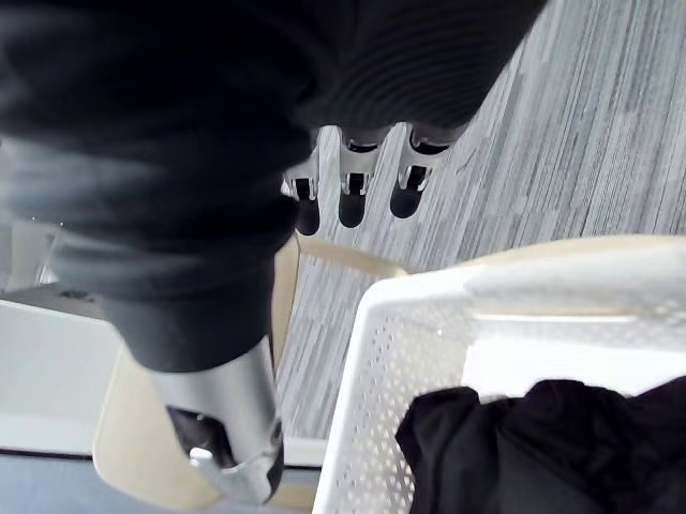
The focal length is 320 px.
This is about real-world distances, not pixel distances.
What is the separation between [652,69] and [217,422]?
950 millimetres

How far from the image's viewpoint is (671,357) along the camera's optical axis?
0.230 meters

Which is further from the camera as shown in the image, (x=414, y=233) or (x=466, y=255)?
(x=414, y=233)

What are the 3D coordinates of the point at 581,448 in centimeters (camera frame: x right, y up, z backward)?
(15.3, -11.2, -19.9)

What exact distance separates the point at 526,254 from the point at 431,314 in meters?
0.101

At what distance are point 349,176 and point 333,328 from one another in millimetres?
1200

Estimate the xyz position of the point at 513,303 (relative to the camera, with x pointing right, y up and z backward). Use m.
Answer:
(0.140, -0.028, -0.253)

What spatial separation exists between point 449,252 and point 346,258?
1.865ft

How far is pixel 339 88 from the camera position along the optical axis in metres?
0.056

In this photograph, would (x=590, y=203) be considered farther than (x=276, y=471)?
Yes

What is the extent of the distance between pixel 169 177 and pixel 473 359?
0.354m

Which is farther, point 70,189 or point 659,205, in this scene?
point 659,205

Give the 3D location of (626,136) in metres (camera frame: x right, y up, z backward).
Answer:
(0.575, 0.259, -0.632)

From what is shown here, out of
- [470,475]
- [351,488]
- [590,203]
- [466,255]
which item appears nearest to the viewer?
[470,475]

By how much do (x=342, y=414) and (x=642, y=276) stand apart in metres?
0.229

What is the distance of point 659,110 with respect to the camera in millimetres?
590

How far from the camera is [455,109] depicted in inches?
2.89

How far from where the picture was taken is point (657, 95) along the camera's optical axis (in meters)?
0.598

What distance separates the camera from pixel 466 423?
0.788 feet

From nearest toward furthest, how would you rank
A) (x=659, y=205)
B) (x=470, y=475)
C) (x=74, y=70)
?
1. (x=74, y=70)
2. (x=470, y=475)
3. (x=659, y=205)

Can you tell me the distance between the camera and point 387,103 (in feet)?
0.214

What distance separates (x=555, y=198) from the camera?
0.730 metres

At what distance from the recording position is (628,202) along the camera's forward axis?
0.602 meters
